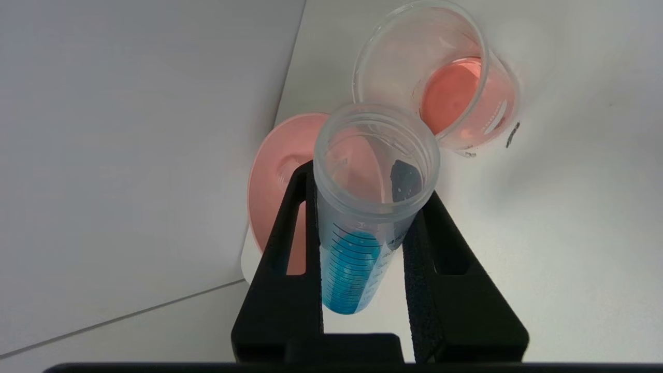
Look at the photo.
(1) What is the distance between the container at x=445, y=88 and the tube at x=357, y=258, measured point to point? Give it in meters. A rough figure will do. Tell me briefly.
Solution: Close to 0.22 m.
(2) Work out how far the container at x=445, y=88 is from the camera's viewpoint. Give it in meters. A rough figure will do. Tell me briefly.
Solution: The container at x=445, y=88 sits about 0.28 m away.
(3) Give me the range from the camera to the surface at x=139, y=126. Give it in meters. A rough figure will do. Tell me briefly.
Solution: About 0.29 m.
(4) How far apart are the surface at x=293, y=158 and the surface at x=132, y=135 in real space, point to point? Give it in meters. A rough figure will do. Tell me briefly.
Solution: Around 0.14 m, point to point.
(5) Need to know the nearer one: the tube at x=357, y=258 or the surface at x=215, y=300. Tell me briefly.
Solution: the tube at x=357, y=258
